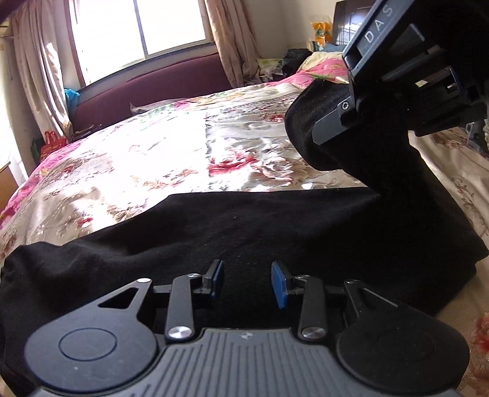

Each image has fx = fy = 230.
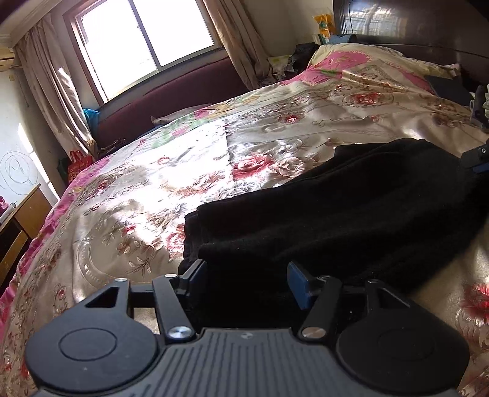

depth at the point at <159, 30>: 169.5 cm
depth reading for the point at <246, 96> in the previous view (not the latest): 85.2 cm
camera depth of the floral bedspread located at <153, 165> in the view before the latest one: 46.3 cm
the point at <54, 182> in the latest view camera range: 178.8 cm
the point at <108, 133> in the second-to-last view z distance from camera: 94.0 cm
